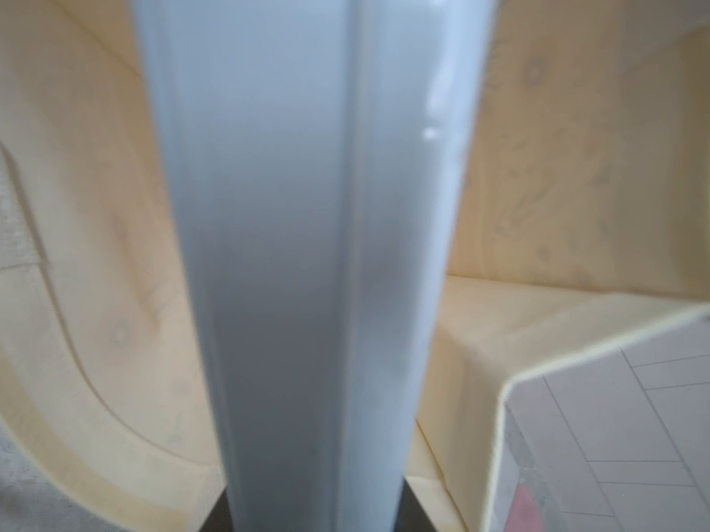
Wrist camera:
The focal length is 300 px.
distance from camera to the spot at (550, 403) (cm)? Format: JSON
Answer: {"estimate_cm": 61.7}
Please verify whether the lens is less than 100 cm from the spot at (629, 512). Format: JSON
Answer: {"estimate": true}
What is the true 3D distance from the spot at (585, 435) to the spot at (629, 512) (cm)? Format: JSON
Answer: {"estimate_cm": 13.2}
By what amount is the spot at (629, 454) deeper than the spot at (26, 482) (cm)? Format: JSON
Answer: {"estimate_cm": 41.7}
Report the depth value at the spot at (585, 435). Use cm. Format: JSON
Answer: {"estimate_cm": 59.5}
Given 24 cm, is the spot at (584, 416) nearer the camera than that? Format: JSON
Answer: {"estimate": false}
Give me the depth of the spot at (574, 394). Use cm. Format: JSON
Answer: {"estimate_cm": 59.4}
